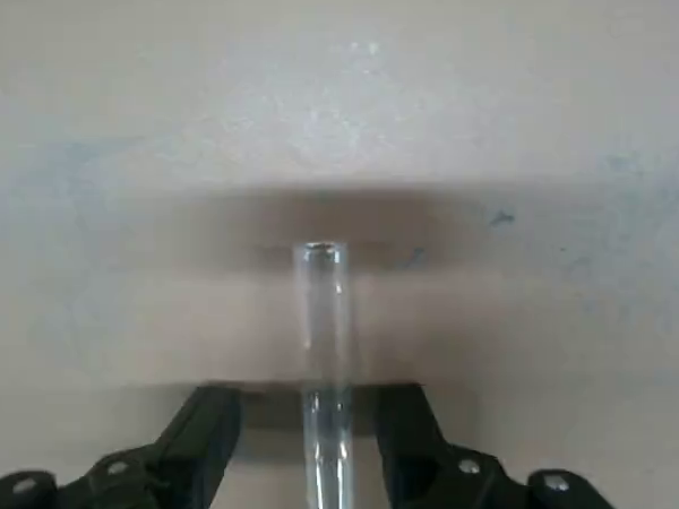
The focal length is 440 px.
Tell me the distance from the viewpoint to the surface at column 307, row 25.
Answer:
Approx. 14.1 centimetres.
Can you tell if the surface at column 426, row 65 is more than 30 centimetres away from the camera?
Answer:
No.
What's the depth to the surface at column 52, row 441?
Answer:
Approx. 17.0 centimetres.
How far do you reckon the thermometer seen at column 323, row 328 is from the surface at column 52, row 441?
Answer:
Approx. 11.9 centimetres.
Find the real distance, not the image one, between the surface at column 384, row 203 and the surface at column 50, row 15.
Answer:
Approx. 12.6 centimetres.
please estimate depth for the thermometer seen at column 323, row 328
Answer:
Approx. 15.5 centimetres.
